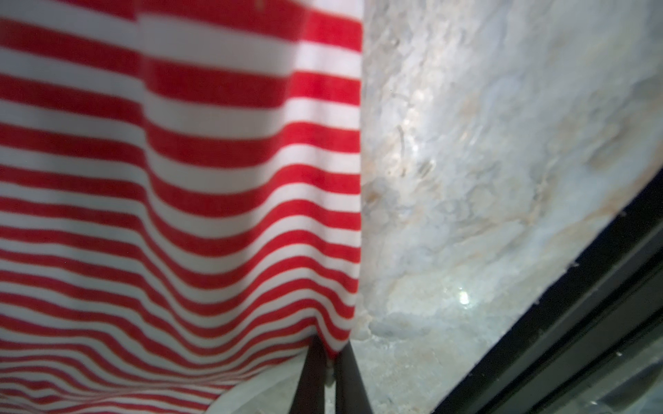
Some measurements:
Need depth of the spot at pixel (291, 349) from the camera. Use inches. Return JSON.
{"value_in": 3.7}
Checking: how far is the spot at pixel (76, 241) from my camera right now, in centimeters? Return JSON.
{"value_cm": 6.7}
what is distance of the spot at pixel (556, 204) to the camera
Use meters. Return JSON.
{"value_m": 0.073}
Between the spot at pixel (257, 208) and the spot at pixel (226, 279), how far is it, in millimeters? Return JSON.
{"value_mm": 25}
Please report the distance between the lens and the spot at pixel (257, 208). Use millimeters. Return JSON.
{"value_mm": 61}
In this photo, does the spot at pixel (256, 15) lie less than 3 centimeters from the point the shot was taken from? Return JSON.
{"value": false}
